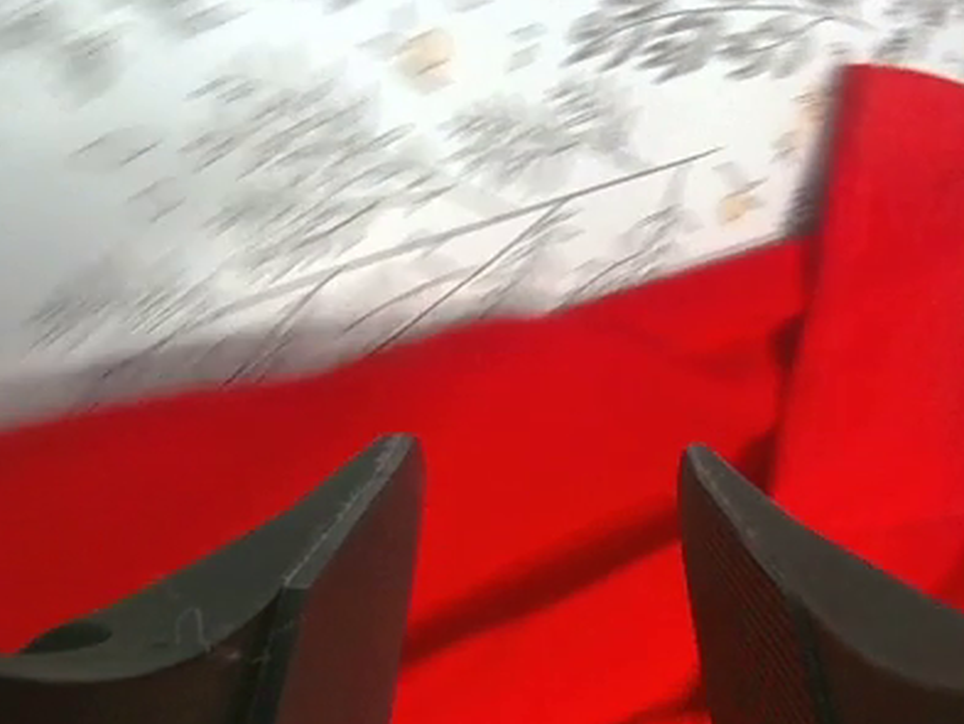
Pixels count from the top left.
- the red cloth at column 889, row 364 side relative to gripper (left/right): Right
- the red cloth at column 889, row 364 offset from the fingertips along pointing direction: 11.2 centimetres
